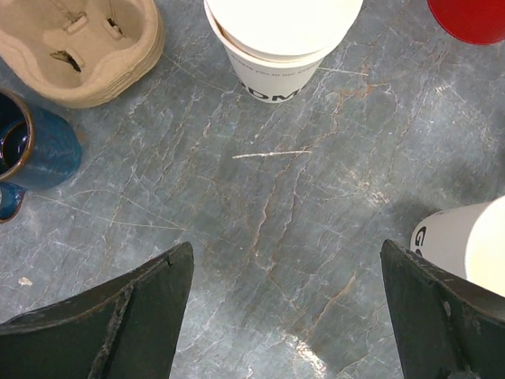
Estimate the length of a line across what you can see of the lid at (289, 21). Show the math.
Actual size ~ 7.3 cm
Edge pixels: (218, 21), (353, 21)
Size in pixels = 353 - 218 = 135 px
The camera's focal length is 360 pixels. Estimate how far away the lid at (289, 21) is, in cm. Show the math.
Depth = focal length * actual size / size in pixels = 360 * 7.3 / 135 = 19.5 cm
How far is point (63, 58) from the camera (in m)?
0.278
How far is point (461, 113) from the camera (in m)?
0.332
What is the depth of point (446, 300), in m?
0.088
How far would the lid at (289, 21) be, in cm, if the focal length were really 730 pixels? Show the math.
Depth = focal length * actual size / size in pixels = 730 * 7.3 / 135 = 39.5 cm
